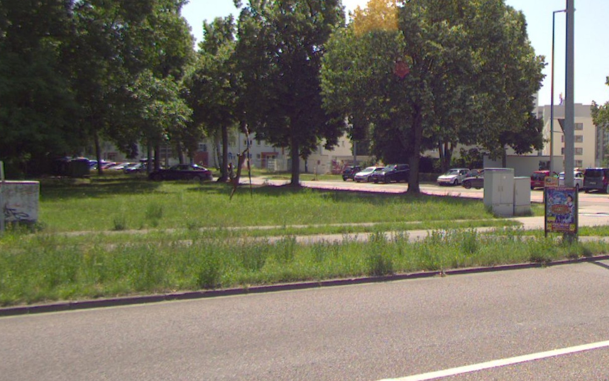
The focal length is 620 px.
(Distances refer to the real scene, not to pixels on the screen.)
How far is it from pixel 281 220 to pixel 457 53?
43.9ft

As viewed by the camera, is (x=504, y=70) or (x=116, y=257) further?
(x=504, y=70)

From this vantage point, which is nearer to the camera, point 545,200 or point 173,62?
point 545,200

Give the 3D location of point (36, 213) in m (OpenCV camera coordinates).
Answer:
(-7.19, 0.58, 18.30)

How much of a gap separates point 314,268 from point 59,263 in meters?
3.17

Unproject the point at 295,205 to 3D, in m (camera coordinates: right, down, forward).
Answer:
(-0.24, 0.48, 20.61)

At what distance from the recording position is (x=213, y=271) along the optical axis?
8.32 meters

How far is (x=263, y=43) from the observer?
36858mm

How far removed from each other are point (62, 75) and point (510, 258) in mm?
31988

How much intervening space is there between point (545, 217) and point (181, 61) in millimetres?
46930

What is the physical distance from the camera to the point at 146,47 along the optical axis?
48.1m

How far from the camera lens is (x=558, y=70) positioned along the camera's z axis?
38.0 ft

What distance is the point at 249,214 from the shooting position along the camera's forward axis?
711 inches

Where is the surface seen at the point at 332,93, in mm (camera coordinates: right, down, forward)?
(1424, -4583, 30345)

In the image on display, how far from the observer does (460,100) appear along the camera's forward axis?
2619cm

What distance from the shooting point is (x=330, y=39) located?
98.1 feet

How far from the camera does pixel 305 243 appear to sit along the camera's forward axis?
395 inches

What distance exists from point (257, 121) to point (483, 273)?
97.0ft

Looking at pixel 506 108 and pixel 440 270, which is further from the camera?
pixel 506 108

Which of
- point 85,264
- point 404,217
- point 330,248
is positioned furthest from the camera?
point 404,217

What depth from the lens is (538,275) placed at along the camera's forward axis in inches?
341

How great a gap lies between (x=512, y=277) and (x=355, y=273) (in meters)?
2.28

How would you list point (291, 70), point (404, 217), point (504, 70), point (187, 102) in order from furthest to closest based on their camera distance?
point (187, 102)
point (291, 70)
point (504, 70)
point (404, 217)
